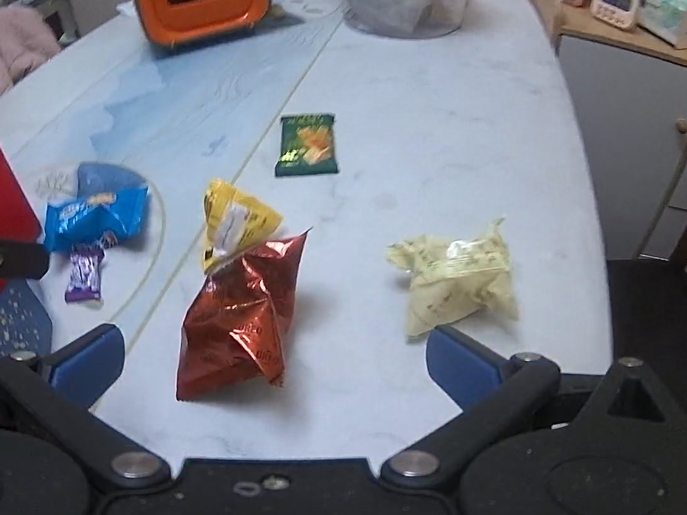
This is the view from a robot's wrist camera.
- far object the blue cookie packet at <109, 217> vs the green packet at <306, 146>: the green packet
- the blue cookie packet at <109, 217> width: 4.1 cm
